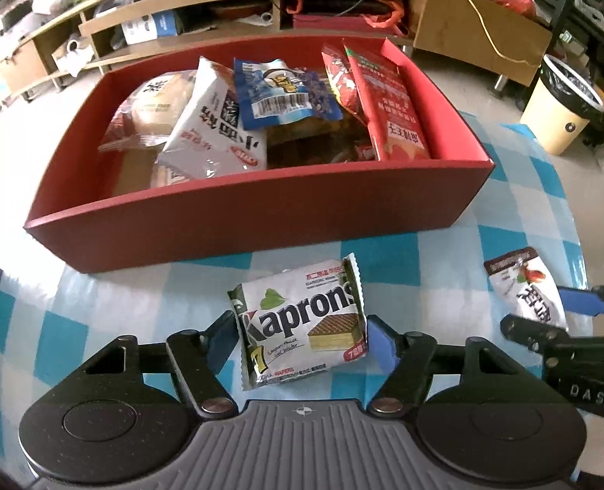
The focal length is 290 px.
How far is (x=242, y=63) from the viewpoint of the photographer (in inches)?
7.80

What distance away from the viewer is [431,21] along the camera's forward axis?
56.1 centimetres

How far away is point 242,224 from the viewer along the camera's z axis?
5.97 inches

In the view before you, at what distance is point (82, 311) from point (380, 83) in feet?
0.864

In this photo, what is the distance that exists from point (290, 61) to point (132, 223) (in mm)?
202

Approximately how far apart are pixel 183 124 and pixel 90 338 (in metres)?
0.145

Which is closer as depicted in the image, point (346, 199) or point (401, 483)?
point (401, 483)

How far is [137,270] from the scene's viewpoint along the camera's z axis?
16.8cm

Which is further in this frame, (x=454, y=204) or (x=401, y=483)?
(x=454, y=204)

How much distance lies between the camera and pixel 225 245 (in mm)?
165

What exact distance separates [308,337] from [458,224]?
0.453 feet

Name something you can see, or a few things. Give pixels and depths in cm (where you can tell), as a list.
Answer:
- red box (246,220): 14.8 cm
- pouch (531,290): 15.8 cm
- cream bin (564,108)
- checked blue-and-white tablecloth (440,255): 17.9 cm
- snack bags (266,108): 17.4 cm

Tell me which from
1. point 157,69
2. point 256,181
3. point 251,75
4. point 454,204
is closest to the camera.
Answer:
point 256,181

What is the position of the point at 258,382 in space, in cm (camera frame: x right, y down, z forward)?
(-2.1, 6.6, 12.6)

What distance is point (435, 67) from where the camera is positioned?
831 mm

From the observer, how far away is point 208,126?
0.147 meters

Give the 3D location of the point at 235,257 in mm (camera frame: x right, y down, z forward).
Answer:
(-41, 7, 175)

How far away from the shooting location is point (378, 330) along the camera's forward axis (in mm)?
121
